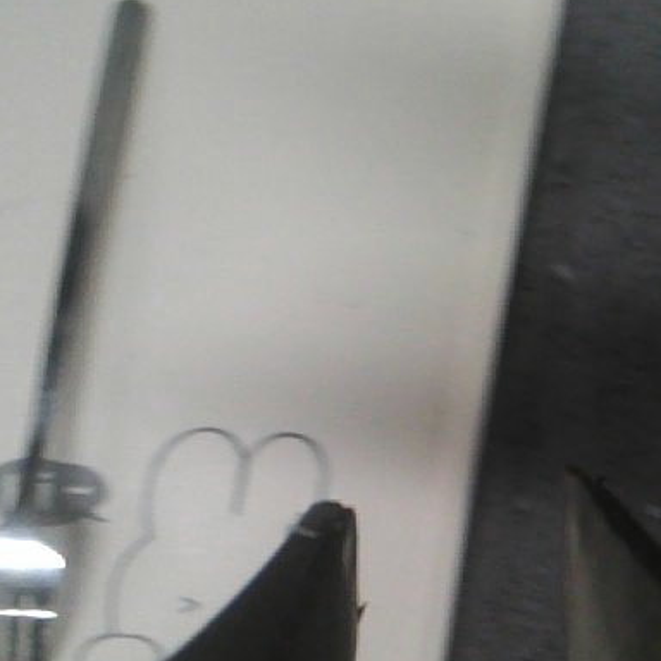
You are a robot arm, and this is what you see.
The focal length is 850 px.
**Question:** how far is the fork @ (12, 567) off the gripper centerline, left or right? Use a full sentence.
**Answer:** The lateral offset of the fork from the gripper fingertips is 0.12 metres to the left.

**Question:** Is the fork beyond where the jaws end up after a 0.21 metres advance along their pointing direction? (Y/N)
**Answer:** N

